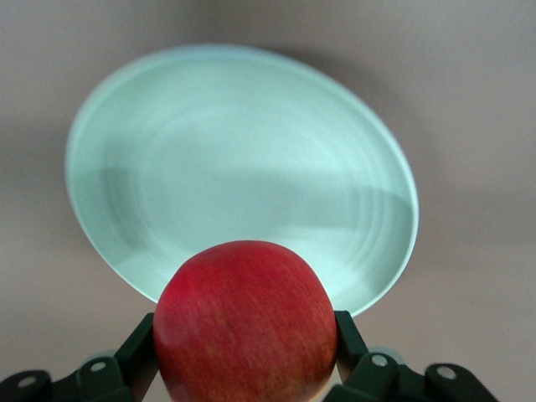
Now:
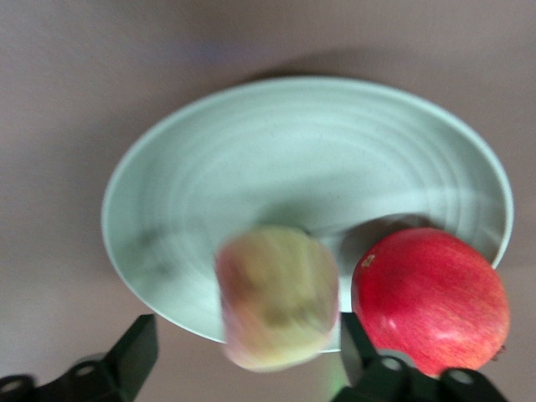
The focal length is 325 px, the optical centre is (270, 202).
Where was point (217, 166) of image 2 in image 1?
[187, 121]
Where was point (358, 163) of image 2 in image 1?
[306, 152]
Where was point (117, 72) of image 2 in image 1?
[124, 12]
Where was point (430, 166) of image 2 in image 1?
[365, 169]
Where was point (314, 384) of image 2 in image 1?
hidden
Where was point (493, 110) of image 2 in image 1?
[422, 136]
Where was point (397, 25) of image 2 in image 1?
[358, 41]
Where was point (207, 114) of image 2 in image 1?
[189, 68]
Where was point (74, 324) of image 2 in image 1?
[9, 251]
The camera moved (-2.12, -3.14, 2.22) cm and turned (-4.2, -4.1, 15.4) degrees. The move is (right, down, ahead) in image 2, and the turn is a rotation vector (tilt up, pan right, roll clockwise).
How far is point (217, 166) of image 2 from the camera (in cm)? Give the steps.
In image 1: (187, 121)
Lens distortion: small
With the camera's turn undone = (187, 121) rotated by (4.2, 4.1, -15.4) degrees = (188, 119)
Parallax in y = 119 − 166 = -47 px
Pixels from centre = 119 − 202 = -83 px
Depth = (focal length × move down − pixels from centre × move ahead) ÷ parallax = (325 × (-3.14) − (-83) × 2.22) ÷ (-47) = (-1020.5 − (-184.26)) ÷ (-47) = -836.24 ÷ (-47) = 17.8 cm
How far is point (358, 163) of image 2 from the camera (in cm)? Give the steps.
In image 1: (306, 152)
Lens distortion: small
With the camera's turn undone = (306, 152) rotated by (4.2, 4.1, -15.4) degrees = (312, 116)
Parallax in y = 116 − 163 = -47 px
Pixels from centre = 116 − 202 = -86 px
Depth = (focal length × move down − pixels from centre × move ahead) ÷ parallax = (325 × (-3.14) − (-86) × 2.22) ÷ (-47) = (-1020.5 − (-190.92)) ÷ (-47) = -829.58 ÷ (-47) = 17.7 cm
